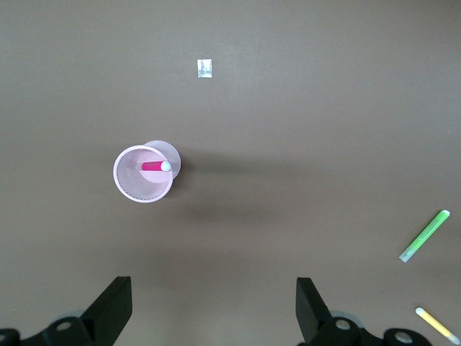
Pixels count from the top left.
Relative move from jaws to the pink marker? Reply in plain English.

9.4 centimeters to the left, 5.5 centimeters up and 26.1 centimeters forward to reach the pink marker.

